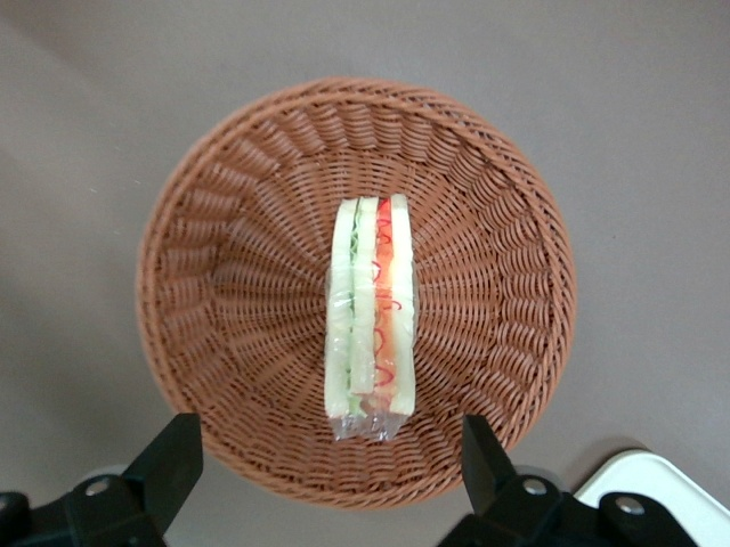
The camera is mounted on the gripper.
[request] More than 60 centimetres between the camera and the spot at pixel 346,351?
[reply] no
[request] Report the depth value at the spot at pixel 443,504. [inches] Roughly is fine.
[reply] about 15 inches
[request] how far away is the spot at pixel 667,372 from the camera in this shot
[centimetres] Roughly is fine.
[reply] about 35 centimetres
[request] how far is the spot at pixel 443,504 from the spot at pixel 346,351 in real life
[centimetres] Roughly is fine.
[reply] about 21 centimetres
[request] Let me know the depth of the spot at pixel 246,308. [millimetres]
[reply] about 335 millimetres
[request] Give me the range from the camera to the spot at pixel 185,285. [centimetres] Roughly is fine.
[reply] about 32 centimetres
